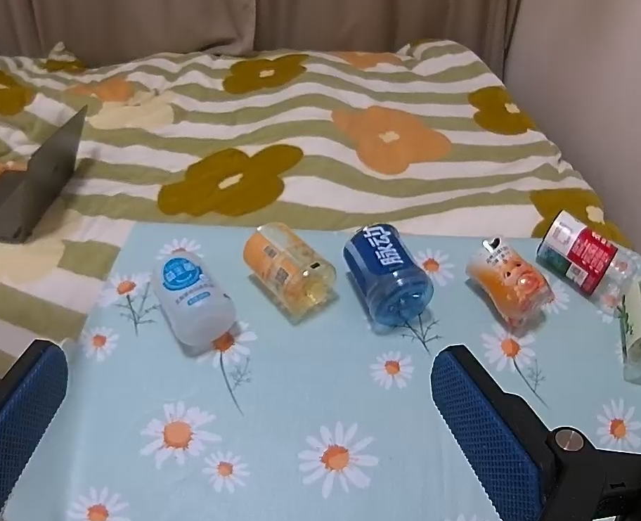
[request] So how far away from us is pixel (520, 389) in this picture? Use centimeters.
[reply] 38 centimeters.
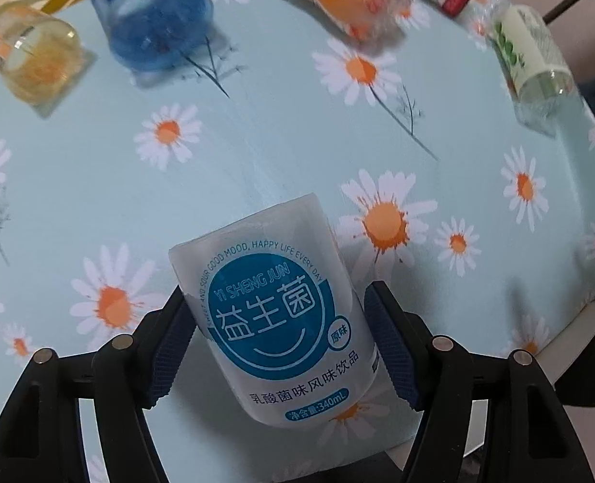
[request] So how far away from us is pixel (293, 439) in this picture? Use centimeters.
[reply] 14 centimeters.
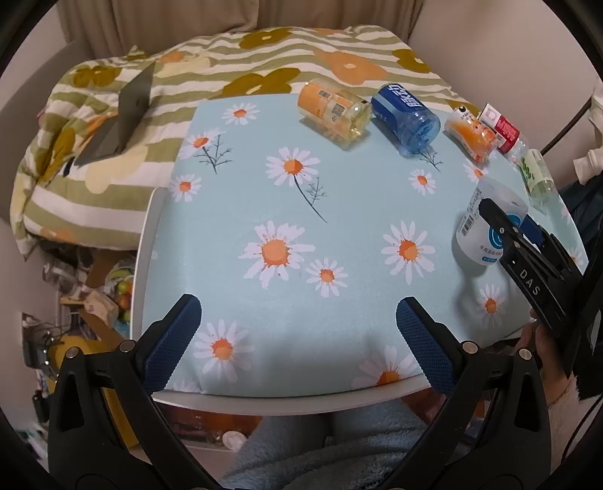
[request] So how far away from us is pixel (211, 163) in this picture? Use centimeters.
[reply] 26 centimeters.
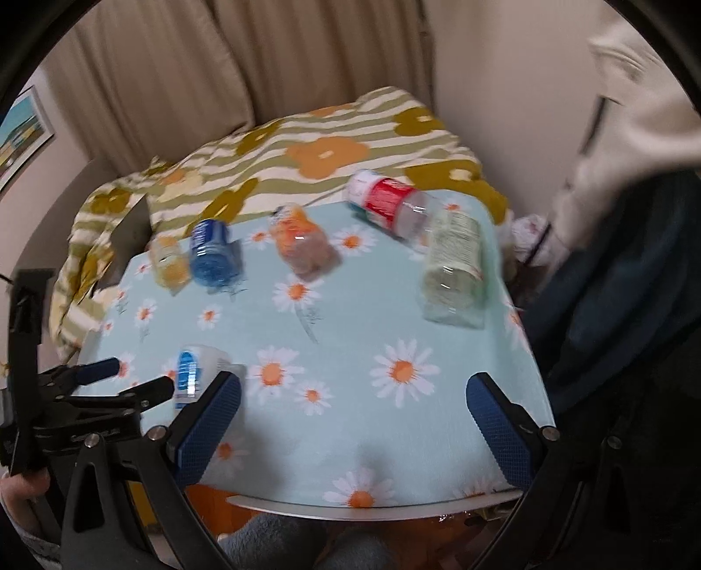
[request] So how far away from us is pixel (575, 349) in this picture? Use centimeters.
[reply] 19 centimeters.
